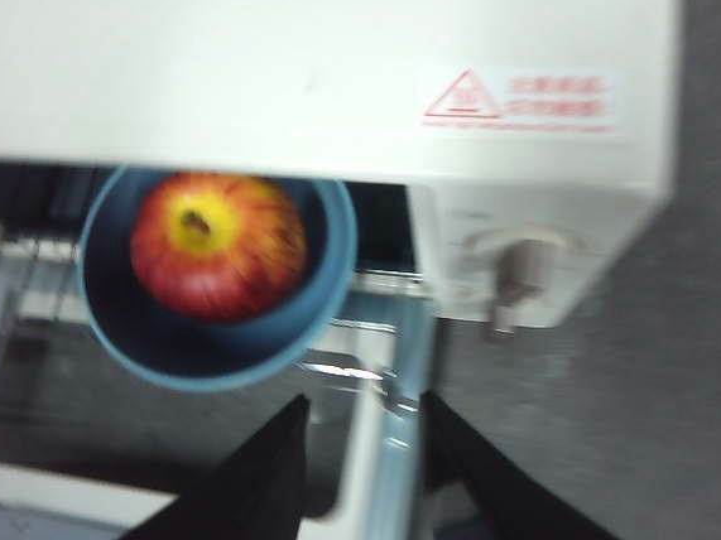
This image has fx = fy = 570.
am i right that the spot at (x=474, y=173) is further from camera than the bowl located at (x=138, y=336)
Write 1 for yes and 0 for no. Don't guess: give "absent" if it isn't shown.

0

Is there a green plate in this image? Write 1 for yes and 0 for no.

0

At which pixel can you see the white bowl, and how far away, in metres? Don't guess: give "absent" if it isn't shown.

absent

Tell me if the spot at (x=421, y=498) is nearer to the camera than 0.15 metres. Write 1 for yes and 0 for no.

0

